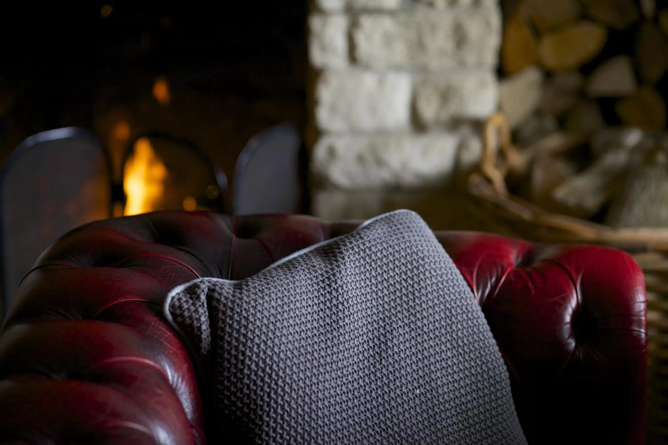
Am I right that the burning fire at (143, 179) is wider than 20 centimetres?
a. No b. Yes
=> a
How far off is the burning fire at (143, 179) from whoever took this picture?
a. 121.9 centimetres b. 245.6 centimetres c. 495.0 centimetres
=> b
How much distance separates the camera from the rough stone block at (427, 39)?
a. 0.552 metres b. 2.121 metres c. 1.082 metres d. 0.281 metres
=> b
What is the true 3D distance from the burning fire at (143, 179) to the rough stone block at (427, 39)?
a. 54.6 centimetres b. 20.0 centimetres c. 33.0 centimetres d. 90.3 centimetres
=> d
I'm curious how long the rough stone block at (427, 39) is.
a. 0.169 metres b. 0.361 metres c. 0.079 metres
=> b
